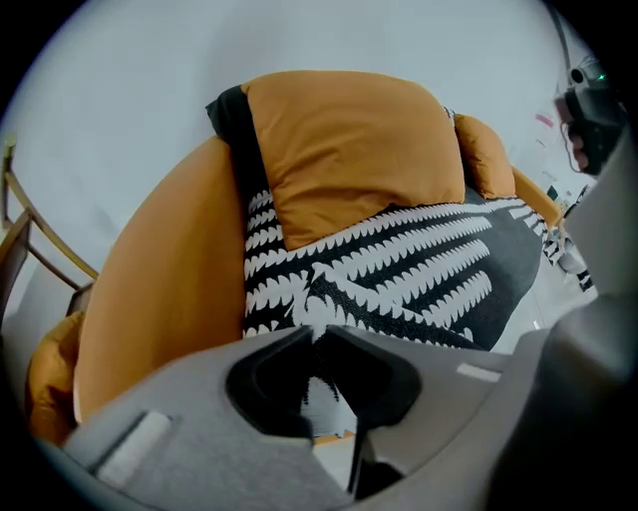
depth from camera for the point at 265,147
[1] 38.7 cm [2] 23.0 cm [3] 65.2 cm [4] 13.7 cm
2
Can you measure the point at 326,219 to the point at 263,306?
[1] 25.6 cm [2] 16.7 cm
2
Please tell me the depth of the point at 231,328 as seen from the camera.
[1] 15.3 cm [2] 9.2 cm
1
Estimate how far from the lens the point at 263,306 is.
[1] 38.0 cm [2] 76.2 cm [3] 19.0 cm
3
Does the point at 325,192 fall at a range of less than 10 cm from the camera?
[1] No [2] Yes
1
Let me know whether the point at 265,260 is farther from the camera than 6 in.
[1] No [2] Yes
2
